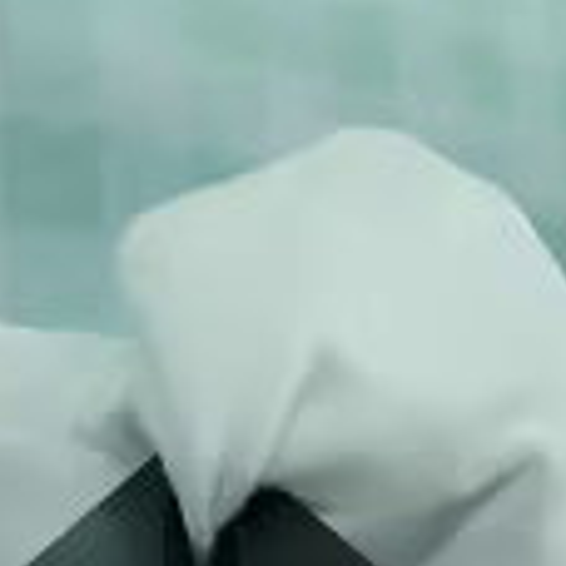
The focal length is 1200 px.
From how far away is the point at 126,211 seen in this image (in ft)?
1.382

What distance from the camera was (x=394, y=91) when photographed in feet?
1.734

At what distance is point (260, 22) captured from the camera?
0.485 meters

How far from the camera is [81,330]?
399mm

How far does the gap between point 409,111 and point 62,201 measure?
18.9cm

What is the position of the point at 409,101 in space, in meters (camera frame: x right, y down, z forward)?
(0.056, -0.080, 0.533)

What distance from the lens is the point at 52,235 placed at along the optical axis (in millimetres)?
399

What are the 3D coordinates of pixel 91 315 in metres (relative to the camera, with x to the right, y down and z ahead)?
(-0.065, 0.011, 0.402)

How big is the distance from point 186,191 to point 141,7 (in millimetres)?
72

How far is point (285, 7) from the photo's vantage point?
0.494 meters

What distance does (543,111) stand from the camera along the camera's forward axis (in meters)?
0.595

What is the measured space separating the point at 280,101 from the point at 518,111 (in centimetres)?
15.3

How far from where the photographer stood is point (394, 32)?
53.5 cm

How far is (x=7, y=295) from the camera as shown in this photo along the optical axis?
1.255 feet

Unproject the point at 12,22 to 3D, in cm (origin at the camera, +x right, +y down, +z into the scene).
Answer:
(-9.3, -9.0, 40.9)
